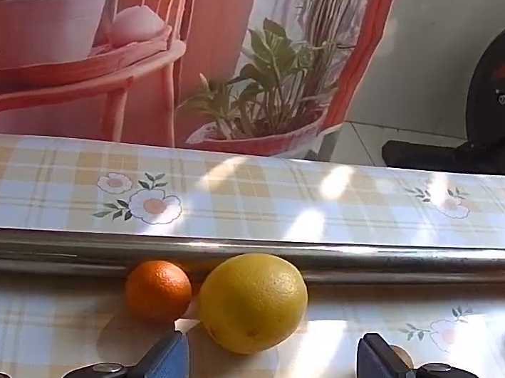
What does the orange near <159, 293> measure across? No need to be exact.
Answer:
0.04 meters
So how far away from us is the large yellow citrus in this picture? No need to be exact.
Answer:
0.27 meters
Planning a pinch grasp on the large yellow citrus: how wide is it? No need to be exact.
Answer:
0.06 meters
